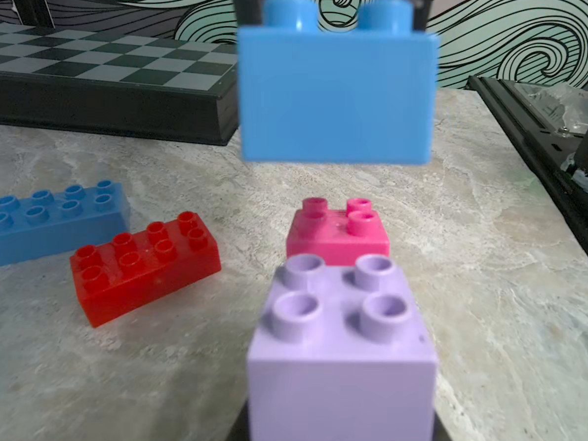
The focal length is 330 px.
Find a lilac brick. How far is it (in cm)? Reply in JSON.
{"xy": [367, 324], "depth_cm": 5.6}
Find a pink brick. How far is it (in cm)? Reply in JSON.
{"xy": [341, 235], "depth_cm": 9.0}
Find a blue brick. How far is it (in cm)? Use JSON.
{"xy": [48, 223], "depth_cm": 18.1}
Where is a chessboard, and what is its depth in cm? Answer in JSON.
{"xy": [107, 83], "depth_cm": 28.8}
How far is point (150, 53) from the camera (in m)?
0.362
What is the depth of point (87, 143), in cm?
28.6
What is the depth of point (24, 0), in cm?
53.4
